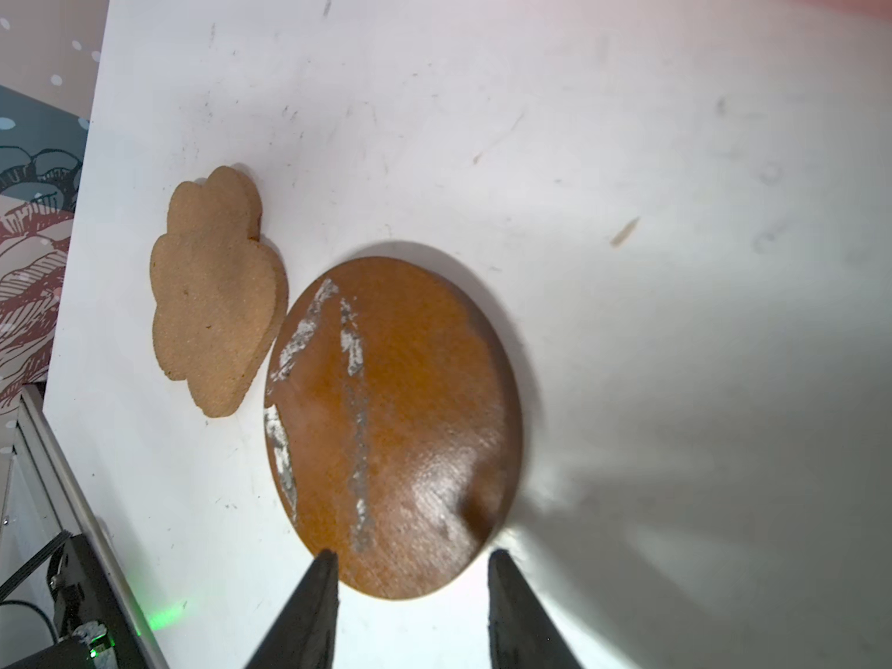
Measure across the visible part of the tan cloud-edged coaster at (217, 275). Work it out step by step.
True span ≈ 12.0 cm
Edge pixels: (213, 171), (224, 415)
Span in pixels = √((224 − 213)² + (415 − 171)²) = 244 px
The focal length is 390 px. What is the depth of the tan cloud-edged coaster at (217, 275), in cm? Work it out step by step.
Distance from the camera = focal length × true span ÷ span in pixels = 390 × 12.0 ÷ 244 = 19.2 cm
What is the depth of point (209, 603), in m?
0.210
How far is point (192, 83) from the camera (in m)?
0.237
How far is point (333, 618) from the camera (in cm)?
8.9
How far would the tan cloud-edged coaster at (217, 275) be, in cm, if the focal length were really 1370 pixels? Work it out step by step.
Distance from the camera = focal length × true span ÷ span in pixels = 1370 × 12.0 ÷ 244 = 67.4 cm
